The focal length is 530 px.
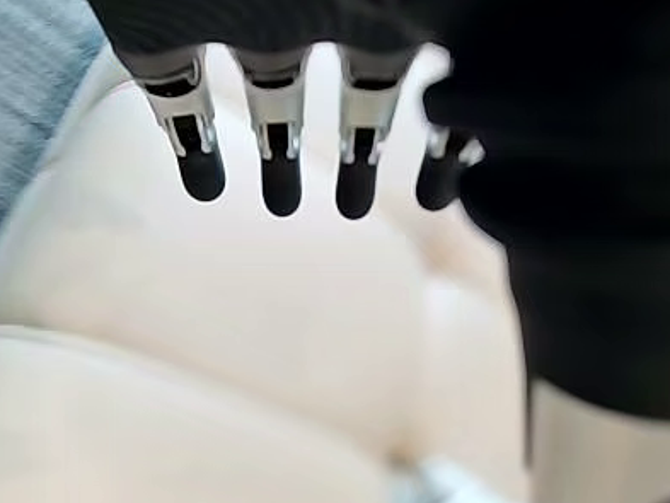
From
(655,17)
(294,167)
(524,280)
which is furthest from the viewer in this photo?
(294,167)

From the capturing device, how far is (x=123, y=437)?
276mm

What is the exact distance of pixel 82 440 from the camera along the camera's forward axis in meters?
0.270

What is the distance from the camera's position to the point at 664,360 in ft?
0.190

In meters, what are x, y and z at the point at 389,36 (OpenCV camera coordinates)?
(0.009, -0.035, 0.089)

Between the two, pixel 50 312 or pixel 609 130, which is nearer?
pixel 609 130

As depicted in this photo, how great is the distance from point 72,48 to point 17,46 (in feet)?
0.193

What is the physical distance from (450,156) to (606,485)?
0.096m

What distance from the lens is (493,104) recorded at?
0.058 metres

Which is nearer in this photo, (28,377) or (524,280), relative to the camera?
(524,280)

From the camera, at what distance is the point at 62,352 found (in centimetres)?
29.1

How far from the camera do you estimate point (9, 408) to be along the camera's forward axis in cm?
27.7

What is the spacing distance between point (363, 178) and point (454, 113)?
0.116 metres

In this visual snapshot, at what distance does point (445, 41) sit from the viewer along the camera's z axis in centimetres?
6.1

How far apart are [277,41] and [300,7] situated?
0.011m

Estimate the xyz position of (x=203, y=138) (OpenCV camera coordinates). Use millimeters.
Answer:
(-38, -32, 162)

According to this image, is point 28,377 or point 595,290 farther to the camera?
point 28,377

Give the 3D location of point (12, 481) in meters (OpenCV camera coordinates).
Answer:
(-0.156, 0.112, 0.259)

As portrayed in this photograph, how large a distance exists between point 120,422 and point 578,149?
28.1cm

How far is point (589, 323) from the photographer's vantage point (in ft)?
0.199

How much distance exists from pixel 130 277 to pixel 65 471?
10.6 cm

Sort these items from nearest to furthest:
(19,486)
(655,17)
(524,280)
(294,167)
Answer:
(655,17) → (524,280) → (294,167) → (19,486)

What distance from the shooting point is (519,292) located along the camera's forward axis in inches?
2.70
